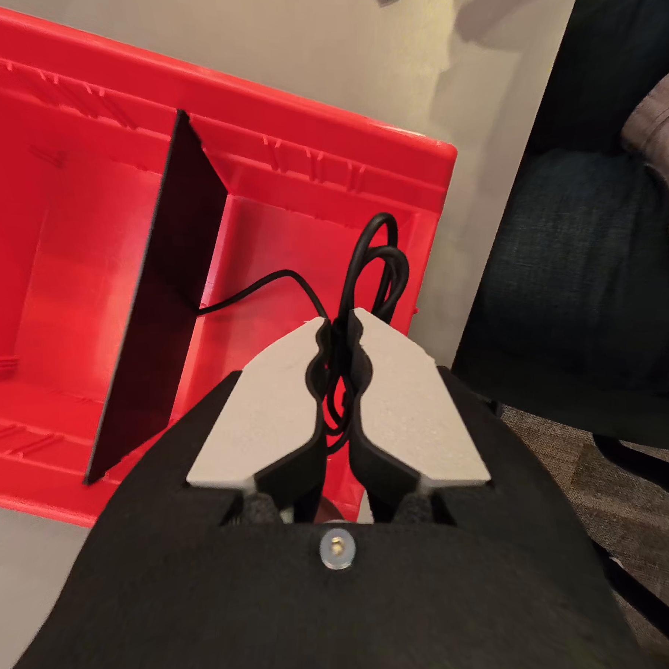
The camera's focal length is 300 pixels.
In terms of depth, which comes first from the camera: the red bin at x=330, y=158 or pixel x=468, y=68?
Answer: red bin at x=330, y=158
What's the z-distance of pixel x=470, y=363 from the camera in cm? Just the number.
Answer: 36.3
How much distance separates the camera from pixel x=541, y=341 in cm? Just the number.
Answer: 30.0
Depth reading at pixel x=5, y=281 in cm? Just the number.
Answer: 21.3
From the camera, how far is pixel x=93, y=230 in cm? Just the number.
Answer: 23.2
distance pixel x=590, y=88 and the red bin at x=330, y=158
Report lengths in cm. Just the number.
Answer: 32.1
